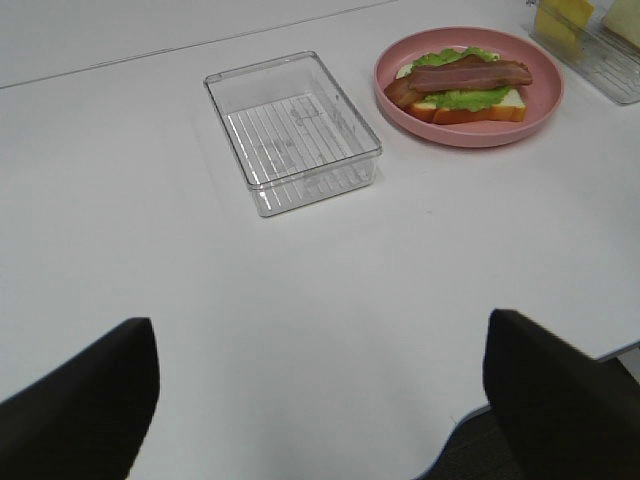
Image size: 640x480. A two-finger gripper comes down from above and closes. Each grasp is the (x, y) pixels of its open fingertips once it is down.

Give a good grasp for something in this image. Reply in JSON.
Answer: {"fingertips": [[317, 113], [358, 106]]}

